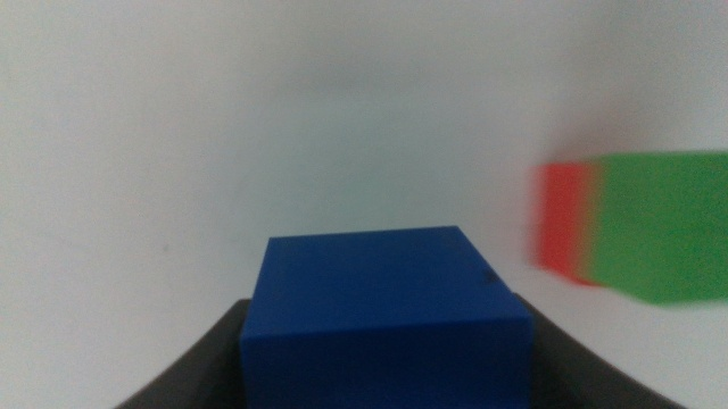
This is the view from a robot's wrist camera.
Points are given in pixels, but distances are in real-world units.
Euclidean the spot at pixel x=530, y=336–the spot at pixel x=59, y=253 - 235 mm
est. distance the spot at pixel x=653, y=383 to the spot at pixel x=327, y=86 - 238 mm
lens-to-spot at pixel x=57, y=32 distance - 235 mm
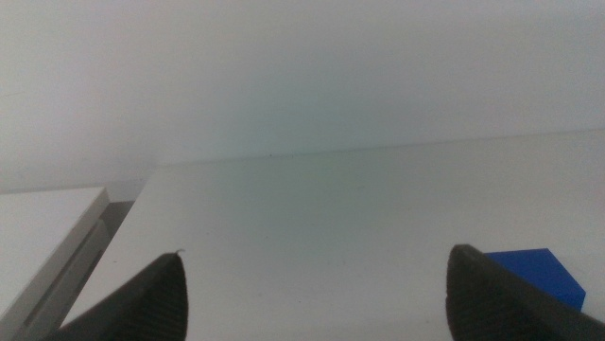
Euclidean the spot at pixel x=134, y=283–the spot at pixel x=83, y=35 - 563 mm
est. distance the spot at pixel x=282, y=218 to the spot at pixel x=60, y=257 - 237 mm
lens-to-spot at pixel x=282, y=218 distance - 483 mm
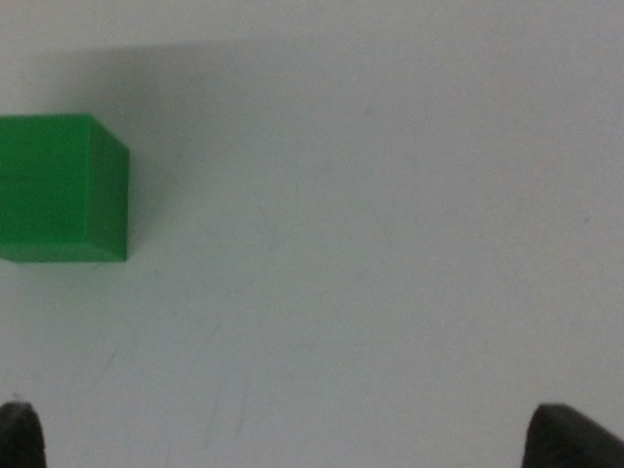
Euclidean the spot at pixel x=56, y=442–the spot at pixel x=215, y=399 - 68 mm
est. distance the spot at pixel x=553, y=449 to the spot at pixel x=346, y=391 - 201 mm
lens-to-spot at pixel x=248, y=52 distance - 338 mm
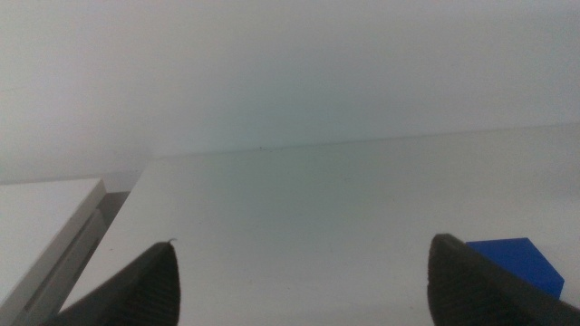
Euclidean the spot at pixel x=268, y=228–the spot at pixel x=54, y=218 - 259 mm
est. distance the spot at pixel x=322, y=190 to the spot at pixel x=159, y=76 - 287 mm
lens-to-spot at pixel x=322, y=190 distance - 511 mm
